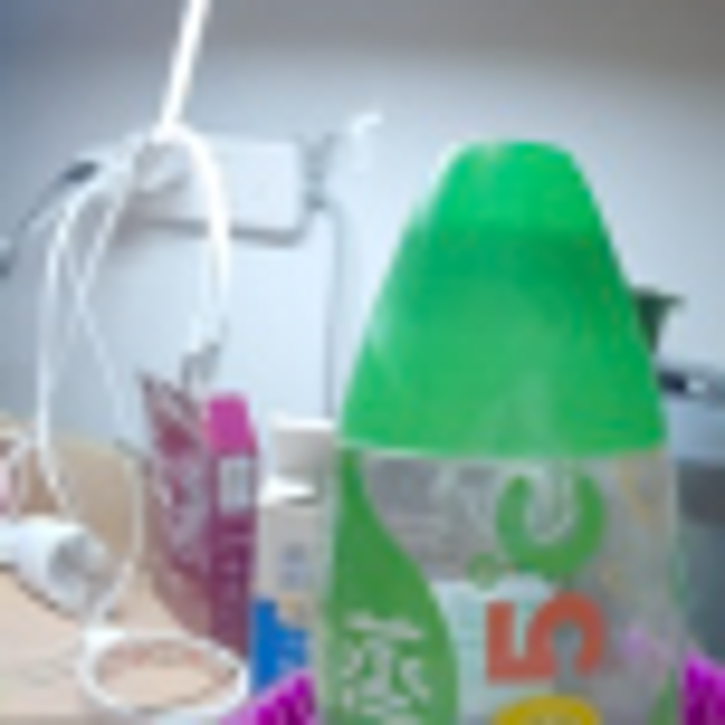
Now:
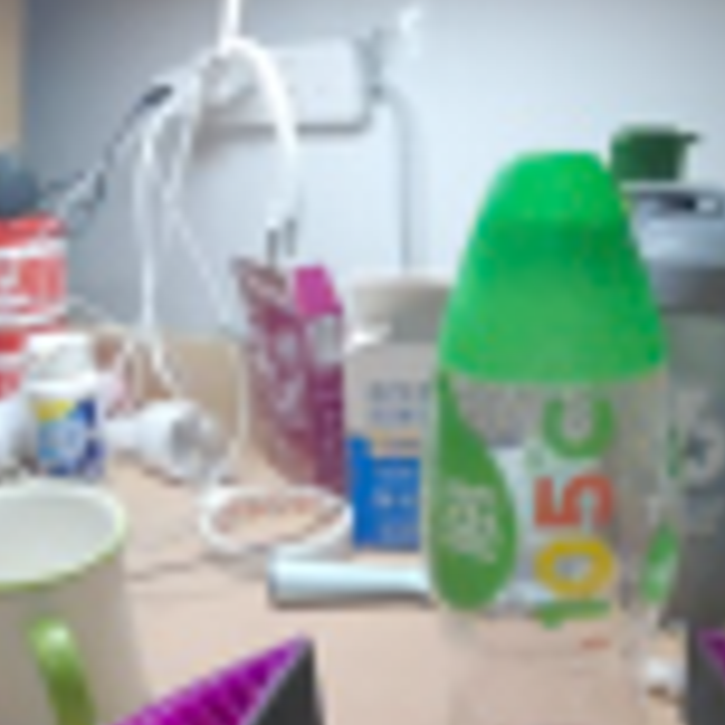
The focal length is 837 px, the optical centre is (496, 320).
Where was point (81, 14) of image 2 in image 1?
[16, 69]
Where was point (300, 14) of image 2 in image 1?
[248, 107]
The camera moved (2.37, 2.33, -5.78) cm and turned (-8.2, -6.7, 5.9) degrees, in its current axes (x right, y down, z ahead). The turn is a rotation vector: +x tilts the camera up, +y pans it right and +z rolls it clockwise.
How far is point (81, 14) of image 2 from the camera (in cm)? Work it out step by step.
In image 1: (16, 69)
Lens distortion: too large to triangulate
Depth by eye: about 80.2 cm
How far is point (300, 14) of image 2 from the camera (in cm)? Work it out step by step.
In image 1: (248, 107)
Lens distortion: too large to triangulate
Depth by eye: about 72.3 cm
